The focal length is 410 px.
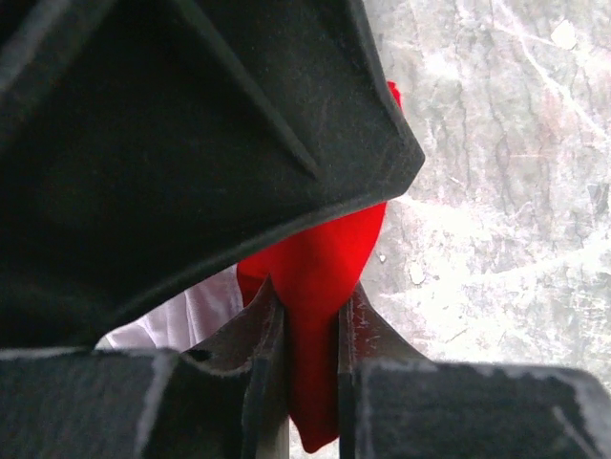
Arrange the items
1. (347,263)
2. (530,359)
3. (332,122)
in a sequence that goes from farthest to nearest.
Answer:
(530,359)
(347,263)
(332,122)

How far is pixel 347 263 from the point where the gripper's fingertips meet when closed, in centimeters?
4.4

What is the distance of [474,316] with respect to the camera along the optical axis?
0.542 feet

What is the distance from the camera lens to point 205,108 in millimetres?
63

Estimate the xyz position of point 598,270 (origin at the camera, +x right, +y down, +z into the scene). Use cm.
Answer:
(12.4, 1.7, 16.4)

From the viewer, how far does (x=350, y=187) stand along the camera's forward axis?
89 mm

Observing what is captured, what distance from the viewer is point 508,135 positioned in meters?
0.153

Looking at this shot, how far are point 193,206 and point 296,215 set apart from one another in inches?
0.85

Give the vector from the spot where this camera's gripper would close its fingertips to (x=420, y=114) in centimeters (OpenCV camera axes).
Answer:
(3.7, -6.1, 0.2)

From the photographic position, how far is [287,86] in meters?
0.071

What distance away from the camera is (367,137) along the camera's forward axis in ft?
0.287

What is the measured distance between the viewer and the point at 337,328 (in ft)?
0.312

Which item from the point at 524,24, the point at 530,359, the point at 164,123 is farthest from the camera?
the point at 530,359

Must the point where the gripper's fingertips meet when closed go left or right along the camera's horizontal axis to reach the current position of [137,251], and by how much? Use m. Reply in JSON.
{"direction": "left", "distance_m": 0.031}

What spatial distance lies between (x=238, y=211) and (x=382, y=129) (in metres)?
0.038

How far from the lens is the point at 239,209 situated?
0.073m

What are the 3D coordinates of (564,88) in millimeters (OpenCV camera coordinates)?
(100, -55, 151)

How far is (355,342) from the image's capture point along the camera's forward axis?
0.269ft

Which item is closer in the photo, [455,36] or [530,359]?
[455,36]

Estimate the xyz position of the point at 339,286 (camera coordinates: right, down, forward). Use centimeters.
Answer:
(0.9, 1.5, 10.7)

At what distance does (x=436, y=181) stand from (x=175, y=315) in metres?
0.112

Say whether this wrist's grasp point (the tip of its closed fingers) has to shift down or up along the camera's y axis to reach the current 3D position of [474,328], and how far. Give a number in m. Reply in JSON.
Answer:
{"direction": "down", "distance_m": 0.023}

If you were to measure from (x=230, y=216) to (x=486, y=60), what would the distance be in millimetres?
126

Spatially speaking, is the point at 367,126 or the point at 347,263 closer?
the point at 367,126

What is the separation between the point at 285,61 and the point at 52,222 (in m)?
0.042
